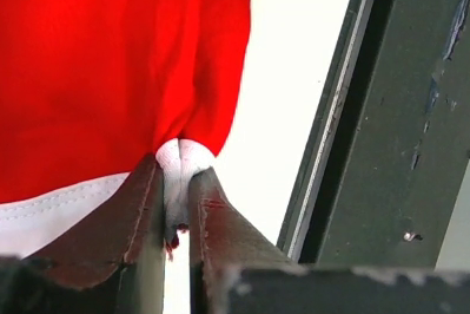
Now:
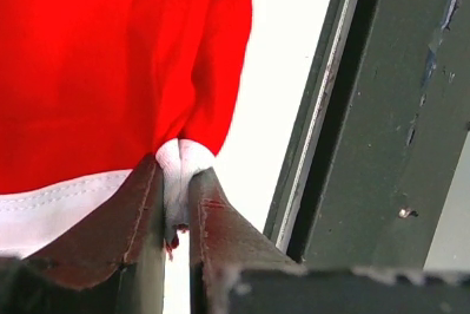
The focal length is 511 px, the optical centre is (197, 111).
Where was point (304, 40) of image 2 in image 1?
[317, 65]
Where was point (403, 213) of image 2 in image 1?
[408, 236]
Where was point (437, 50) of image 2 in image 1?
[440, 79]
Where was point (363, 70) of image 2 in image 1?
[370, 96]
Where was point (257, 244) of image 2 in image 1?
on the gripper
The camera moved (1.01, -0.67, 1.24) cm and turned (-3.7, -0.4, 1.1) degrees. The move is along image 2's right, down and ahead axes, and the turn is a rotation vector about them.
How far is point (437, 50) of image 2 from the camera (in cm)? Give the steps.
Same point in image 1: (440, 79)
Lens distortion: small
With the camera's turn undone = (440, 79) rotated by (3.7, 0.4, -1.1) degrees = (445, 41)
Parallax in y = 41 - 50 = -9 px, too small to triangulate
Depth by eye: about 29.2 cm
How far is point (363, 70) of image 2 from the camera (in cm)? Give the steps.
Same point in image 1: (370, 96)
Lens distortion: small
With the camera's turn undone = (370, 96) rotated by (3.7, 0.4, -1.1) degrees = (374, 59)
Parallax in x = 374 - 363 = 11 px
Pixels from centre = 374 - 197 = 177 px
Depth = (focal length * move right - pixels from centre * move ahead) / parallax = (511 * 1.01 - 177 * 1.24) / 11 = (516.11 - 219.48) / 11 = 296.63 / 11 = 27.0 cm
